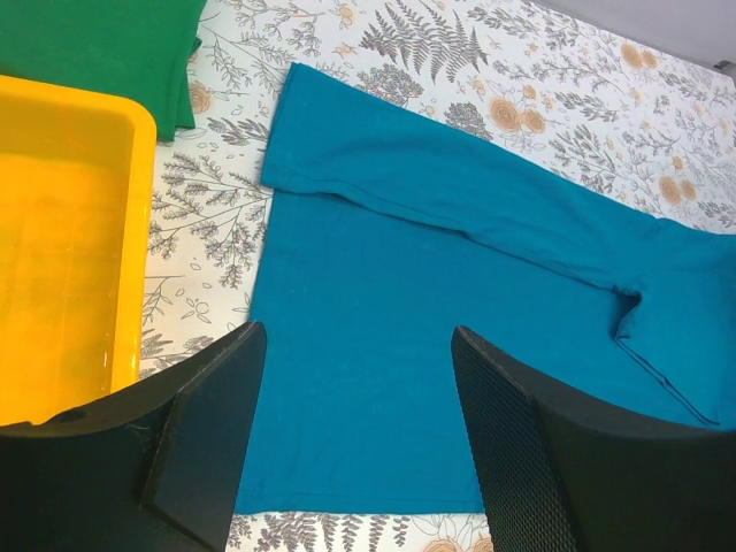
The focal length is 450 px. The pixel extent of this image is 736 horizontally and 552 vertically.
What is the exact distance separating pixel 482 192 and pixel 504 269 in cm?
7.5

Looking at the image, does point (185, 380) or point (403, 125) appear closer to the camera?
point (185, 380)

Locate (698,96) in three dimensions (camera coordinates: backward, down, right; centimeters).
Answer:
(-66.0, -27.3, 50.3)

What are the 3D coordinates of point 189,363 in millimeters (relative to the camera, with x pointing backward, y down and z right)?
(-105, 19, -39)

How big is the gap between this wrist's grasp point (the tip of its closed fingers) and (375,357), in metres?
0.20

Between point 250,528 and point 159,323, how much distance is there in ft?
0.46

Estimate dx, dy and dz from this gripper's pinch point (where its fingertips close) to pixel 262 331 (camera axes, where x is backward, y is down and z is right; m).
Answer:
(-0.001, -0.001, -0.031)

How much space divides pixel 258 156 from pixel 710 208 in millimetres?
598

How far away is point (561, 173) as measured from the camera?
0.49 meters

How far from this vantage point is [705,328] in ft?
1.67

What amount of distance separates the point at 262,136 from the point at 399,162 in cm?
11.9

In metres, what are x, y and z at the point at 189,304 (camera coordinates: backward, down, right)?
(-0.301, 0.016, -0.114)

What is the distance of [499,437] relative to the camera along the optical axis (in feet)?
0.32

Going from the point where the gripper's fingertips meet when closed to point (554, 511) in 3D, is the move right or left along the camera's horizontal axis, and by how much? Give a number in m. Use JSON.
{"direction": "right", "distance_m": 0.032}

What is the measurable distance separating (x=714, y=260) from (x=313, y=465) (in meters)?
0.54

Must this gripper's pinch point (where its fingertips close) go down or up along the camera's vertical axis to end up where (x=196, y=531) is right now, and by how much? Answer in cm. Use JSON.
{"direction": "down", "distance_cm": 3.3}

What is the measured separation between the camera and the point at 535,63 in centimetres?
52.2

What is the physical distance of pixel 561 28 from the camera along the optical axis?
564 millimetres

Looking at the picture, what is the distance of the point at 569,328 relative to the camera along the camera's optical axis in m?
0.43

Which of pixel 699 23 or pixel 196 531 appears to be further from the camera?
pixel 699 23

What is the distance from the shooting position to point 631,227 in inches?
19.79

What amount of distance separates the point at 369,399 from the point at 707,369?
1.360 feet

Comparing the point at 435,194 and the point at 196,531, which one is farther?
the point at 435,194

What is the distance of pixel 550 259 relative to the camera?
441 mm

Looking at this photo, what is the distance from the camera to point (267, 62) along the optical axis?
37.6cm

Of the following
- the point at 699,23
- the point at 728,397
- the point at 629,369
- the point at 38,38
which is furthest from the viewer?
the point at 699,23

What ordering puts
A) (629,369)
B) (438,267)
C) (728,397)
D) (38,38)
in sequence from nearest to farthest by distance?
(38,38), (438,267), (629,369), (728,397)
